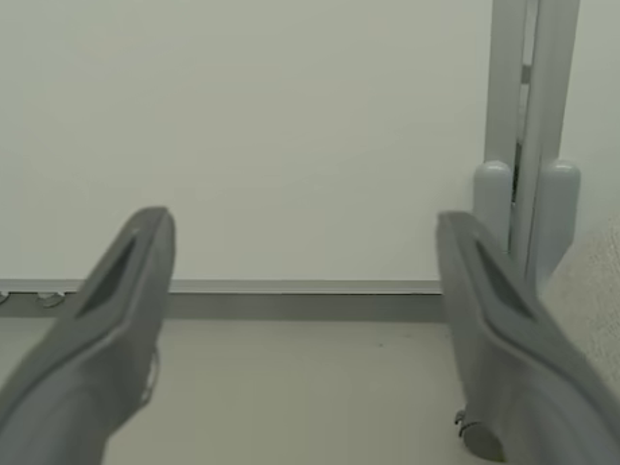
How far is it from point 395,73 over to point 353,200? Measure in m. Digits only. 0.163
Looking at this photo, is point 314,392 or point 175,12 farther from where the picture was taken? point 314,392
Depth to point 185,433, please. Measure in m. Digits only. 0.774
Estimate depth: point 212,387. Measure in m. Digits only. 0.839
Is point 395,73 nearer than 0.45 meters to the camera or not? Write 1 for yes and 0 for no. 0
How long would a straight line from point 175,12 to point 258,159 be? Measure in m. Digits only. 0.191
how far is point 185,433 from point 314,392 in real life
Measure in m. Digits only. 0.165
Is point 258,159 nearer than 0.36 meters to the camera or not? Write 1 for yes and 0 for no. 0
